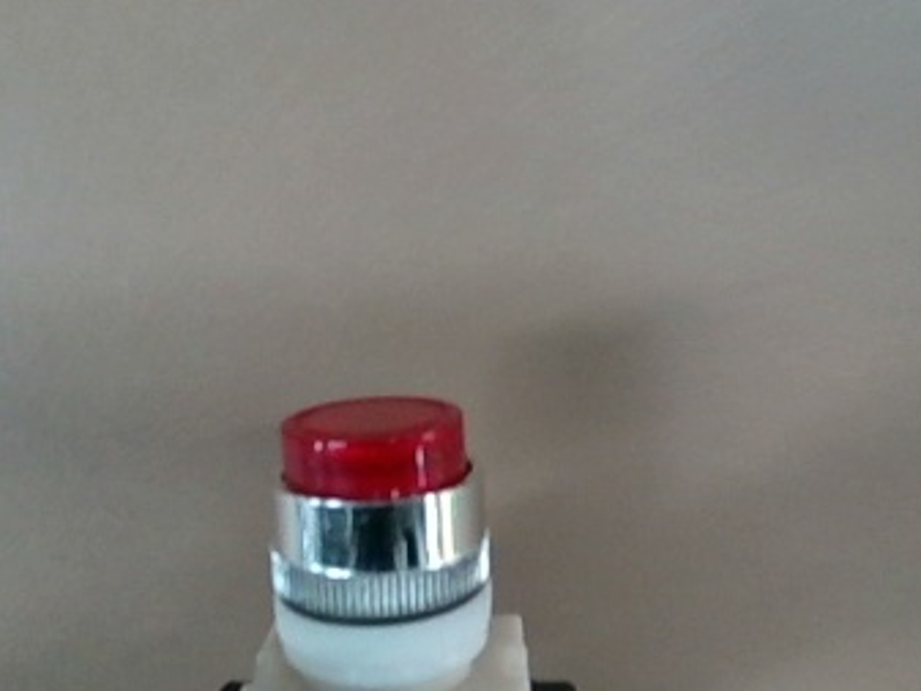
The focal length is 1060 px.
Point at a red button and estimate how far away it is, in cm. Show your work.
Position in the image: (351, 446)
Edge pixels: (282, 447), (463, 447)
Size in pixels = 463 - 282 = 181 px
Actual size ~ 2.3 cm
Distance = focal length * actual size / size in pixels = 1060 * 2.3 / 181 = 13.5 cm
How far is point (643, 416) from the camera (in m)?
0.19
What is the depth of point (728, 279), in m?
0.18
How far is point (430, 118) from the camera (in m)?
0.18
